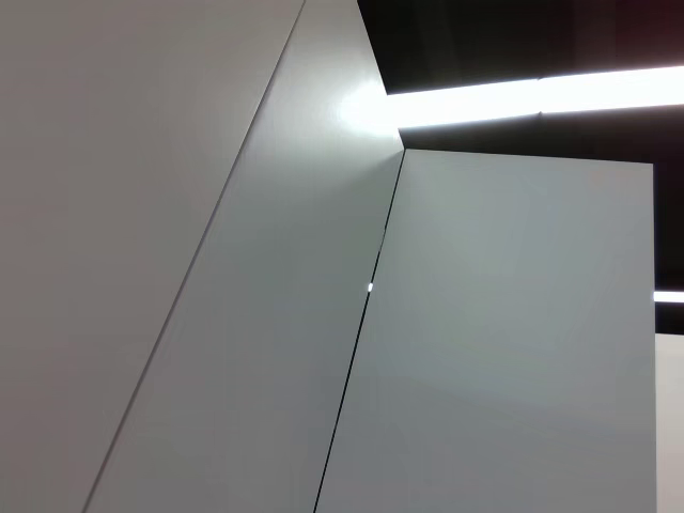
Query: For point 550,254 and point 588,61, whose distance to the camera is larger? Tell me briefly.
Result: Probably point 588,61.
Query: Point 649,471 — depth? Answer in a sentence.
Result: Point 649,471 sits about 0.769 metres away.
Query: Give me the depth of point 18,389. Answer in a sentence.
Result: Its depth is about 0.399 metres.
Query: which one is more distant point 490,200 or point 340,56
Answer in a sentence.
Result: Point 490,200 is deeper.
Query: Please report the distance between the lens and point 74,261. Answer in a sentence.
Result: I'd say 0.433 metres.
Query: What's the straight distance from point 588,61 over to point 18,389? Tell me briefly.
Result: About 2.473 metres.
